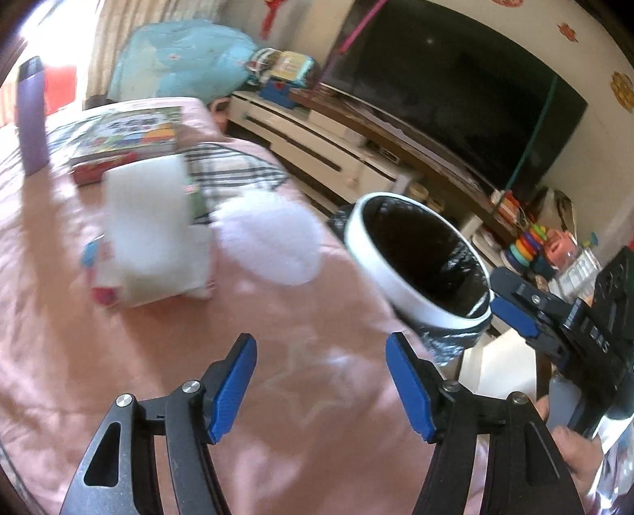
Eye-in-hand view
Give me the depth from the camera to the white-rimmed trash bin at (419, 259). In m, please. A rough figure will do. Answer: ~0.31m
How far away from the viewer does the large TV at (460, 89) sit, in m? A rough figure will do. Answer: ~0.74m
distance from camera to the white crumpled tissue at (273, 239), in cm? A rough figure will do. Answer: ~20cm
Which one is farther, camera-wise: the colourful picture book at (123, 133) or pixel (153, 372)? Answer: the colourful picture book at (123, 133)
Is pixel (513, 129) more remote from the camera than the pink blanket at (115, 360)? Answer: yes
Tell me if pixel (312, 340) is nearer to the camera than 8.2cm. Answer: no
